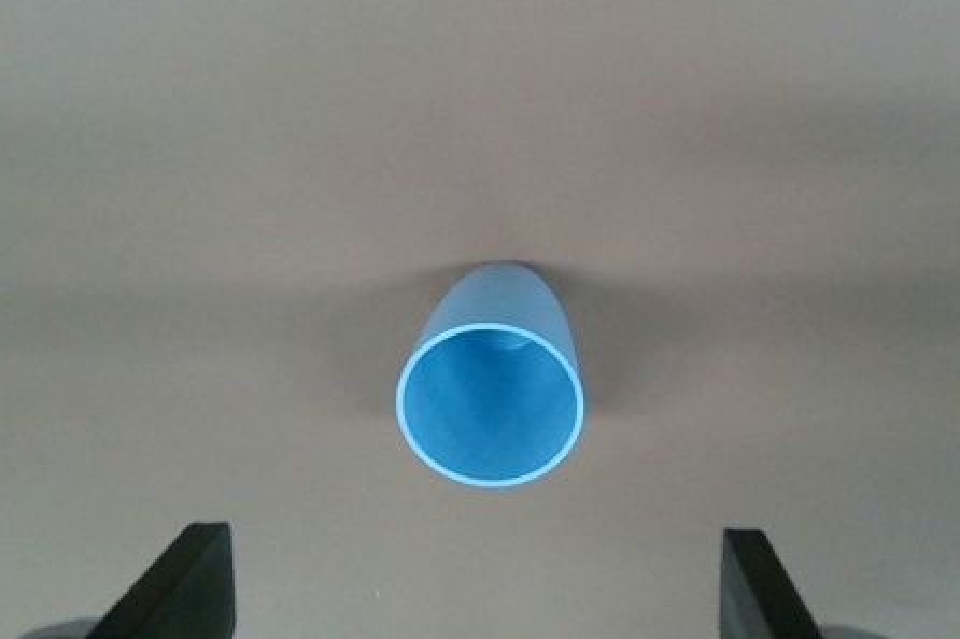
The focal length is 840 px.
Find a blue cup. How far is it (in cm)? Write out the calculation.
Pixel: (487, 394)
Opposite edges: (453, 478), (548, 288)
Size in pixels = √((548 − 453)² + (478 − 288)²) = 212 px
Physical size ≈ 10.0 cm
Distance from the camera = focal length × physical size / size in pixels = 840 × 10.0 / 212 = 39.6 cm
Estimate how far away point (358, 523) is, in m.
0.490
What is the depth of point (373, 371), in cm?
45.4
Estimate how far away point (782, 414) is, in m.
0.460
